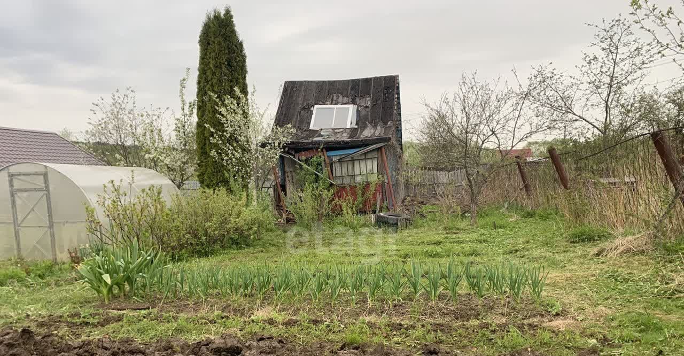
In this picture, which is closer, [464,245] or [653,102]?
[464,245]

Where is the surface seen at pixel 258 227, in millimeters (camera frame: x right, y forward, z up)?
(-1835, 10562, -1084)

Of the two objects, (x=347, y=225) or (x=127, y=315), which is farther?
(x=347, y=225)

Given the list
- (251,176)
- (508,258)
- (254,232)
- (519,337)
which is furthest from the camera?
(251,176)

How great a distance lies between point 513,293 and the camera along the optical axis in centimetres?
433

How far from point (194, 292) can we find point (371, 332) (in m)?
2.14

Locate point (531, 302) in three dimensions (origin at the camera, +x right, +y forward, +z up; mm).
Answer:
(1725, 4371, -1128)

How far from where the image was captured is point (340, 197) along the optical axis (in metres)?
14.6

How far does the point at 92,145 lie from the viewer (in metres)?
17.5

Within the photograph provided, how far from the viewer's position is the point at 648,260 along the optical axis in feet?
19.0

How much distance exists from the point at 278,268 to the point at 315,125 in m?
11.0

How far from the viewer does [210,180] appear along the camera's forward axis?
42.4 ft

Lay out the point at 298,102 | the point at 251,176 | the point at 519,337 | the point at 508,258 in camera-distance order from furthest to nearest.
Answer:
the point at 298,102 > the point at 251,176 > the point at 508,258 > the point at 519,337

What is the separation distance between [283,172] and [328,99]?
10.7 feet

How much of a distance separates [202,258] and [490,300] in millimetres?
5630

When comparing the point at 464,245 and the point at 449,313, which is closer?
the point at 449,313

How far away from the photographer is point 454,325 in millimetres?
3830

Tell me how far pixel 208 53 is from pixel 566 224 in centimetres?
989

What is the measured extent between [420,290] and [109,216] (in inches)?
235

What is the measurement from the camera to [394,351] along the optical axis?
3.27m

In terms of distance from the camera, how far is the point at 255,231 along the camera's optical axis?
10438 mm

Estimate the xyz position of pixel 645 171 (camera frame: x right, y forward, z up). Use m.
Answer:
(4.38, 6.94, 0.09)

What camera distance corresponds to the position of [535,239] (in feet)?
27.9
